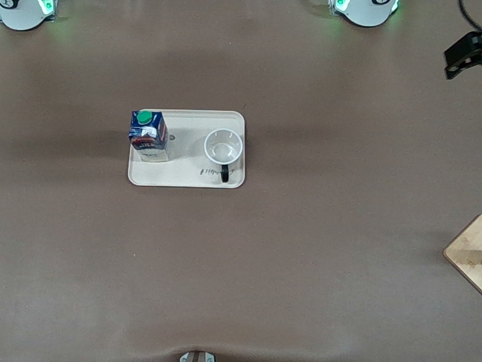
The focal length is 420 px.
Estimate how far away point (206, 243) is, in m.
1.049
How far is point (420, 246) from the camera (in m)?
1.037
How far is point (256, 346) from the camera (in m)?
0.951
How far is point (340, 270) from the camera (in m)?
1.021
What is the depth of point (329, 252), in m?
1.034
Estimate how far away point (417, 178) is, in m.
1.098
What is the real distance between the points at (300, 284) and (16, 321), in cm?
67.9
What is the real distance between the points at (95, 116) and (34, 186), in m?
0.248
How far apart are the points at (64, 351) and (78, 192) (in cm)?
37.9
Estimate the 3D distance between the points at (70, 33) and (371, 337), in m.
1.150
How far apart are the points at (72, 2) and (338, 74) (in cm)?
83.6
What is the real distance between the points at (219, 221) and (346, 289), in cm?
34.1
